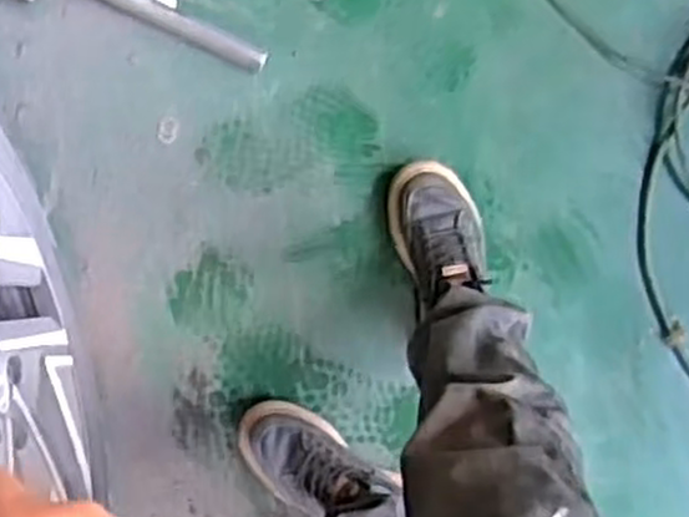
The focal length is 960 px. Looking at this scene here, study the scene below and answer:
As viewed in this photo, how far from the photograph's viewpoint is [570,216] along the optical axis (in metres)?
1.23

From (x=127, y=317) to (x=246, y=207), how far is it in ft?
0.67

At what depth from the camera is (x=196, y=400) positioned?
3.973 ft

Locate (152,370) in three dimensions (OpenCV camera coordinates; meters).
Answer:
(-0.244, 0.141, 1.204)

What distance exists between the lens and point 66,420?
102.6 cm

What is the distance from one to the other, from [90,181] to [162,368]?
252 mm

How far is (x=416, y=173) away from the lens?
45.69 inches

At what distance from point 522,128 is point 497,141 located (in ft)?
0.11

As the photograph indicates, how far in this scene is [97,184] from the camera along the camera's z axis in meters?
1.17

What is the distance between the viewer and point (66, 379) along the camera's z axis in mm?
1068

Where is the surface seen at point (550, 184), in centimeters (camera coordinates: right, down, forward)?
(25.7, -9.4, 122.4)

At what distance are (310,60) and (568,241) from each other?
400 mm

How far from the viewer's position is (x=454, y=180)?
45.76 inches

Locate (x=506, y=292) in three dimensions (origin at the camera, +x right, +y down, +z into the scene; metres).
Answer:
(0.206, 0.042, 1.249)

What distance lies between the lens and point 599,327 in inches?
49.91

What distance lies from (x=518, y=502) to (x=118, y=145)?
28.22 inches

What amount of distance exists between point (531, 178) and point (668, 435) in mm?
382

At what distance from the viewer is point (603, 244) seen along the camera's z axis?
123.9cm
